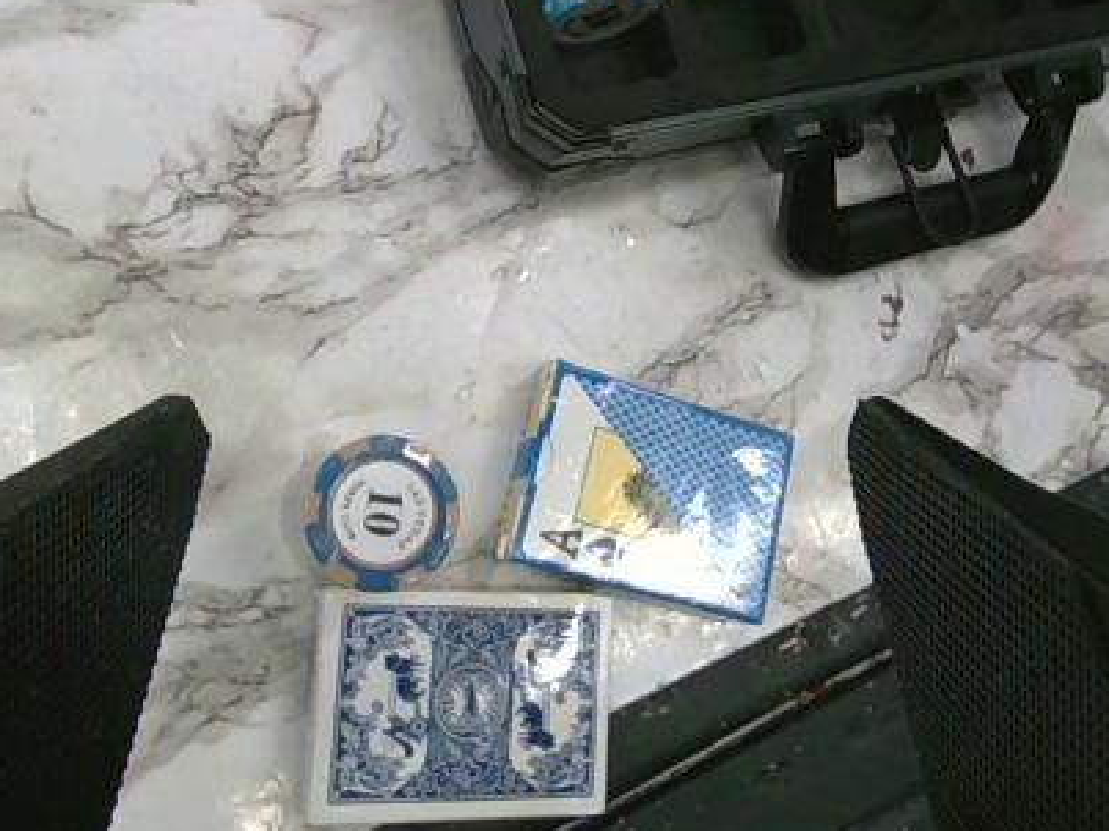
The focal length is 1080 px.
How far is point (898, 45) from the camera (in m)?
0.387
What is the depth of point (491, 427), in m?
0.360
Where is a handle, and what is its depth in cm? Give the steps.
Position in the image: (829, 243)
Opposite edges: (926, 98), (966, 242)
Apparent size = √((966 - 926)² + (242 - 98)²) = 149 px
Real size ≈ 5.7 cm
Depth = focal length × real size / apparent size = 1080 × 5.7 / 149 = 41.3 cm
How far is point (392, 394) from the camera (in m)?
0.352
